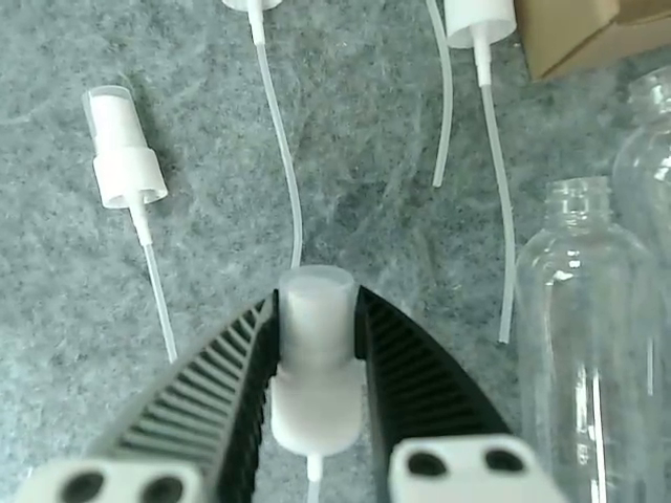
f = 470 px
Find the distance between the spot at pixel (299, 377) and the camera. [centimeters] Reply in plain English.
Along the camera's viewing axis, the spot at pixel (299, 377) is 12.7 cm out.
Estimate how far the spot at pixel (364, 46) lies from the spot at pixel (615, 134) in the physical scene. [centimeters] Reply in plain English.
The real-world distance between the spot at pixel (615, 134) and the spot at pixel (364, 46) is approximately 9.3 cm.
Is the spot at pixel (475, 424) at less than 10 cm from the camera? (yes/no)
yes
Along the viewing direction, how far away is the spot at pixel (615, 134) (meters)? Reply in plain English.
The spot at pixel (615, 134) has a depth from the camera of 0.164 m.
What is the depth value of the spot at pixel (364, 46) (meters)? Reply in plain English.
Along the camera's viewing axis, the spot at pixel (364, 46) is 0.170 m out.
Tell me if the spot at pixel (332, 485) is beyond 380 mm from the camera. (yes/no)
no
